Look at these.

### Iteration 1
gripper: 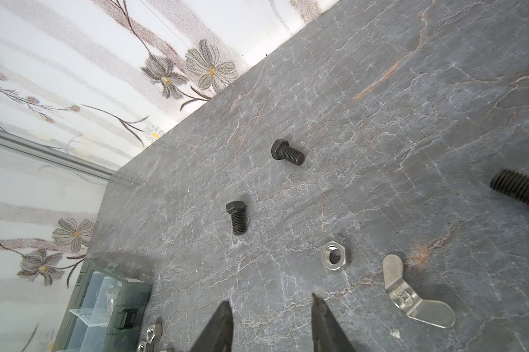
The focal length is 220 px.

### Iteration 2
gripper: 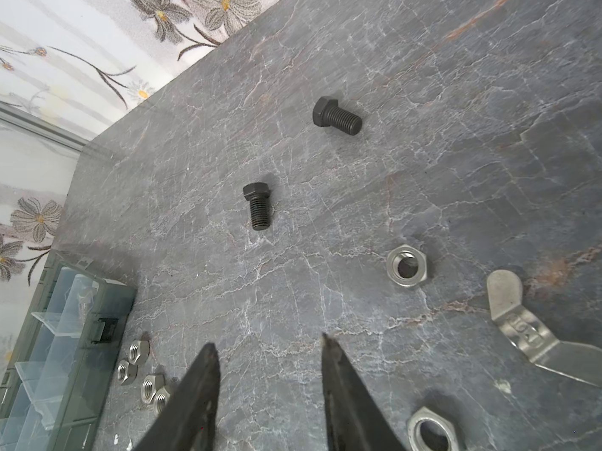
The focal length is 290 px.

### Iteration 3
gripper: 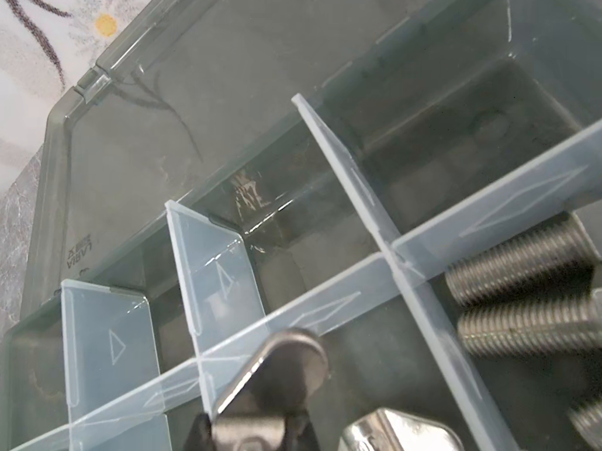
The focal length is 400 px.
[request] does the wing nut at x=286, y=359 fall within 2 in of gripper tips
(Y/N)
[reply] Y
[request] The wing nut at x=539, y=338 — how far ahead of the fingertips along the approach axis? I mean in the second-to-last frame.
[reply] 1.1 in
